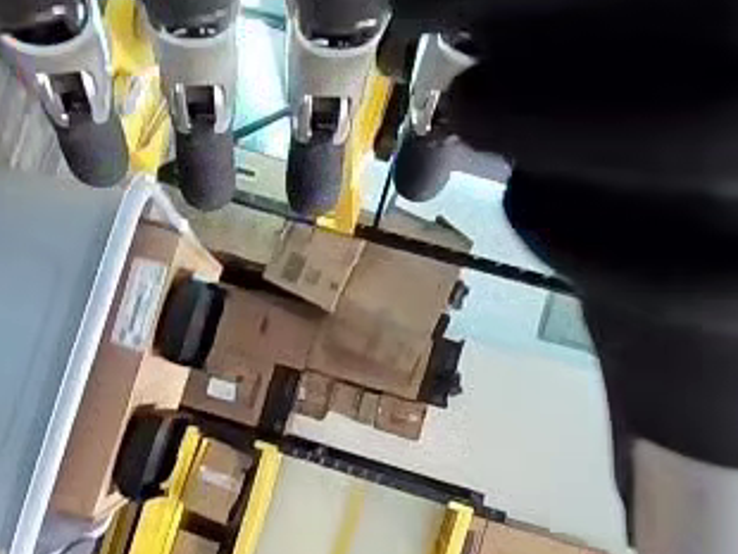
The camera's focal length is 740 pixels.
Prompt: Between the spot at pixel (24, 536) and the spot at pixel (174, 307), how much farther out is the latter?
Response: Around 5.3 inches, I think.

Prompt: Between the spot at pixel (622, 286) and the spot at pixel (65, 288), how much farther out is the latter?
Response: Around 28.8 inches, I think.

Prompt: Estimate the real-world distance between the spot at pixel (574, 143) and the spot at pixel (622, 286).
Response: Straight line: 0.7 inches.

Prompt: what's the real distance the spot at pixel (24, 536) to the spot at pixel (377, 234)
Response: About 40.1 inches, straight-line.

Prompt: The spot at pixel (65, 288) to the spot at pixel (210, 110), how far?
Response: Around 29.0 inches.

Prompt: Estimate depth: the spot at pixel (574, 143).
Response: 3.0 inches.

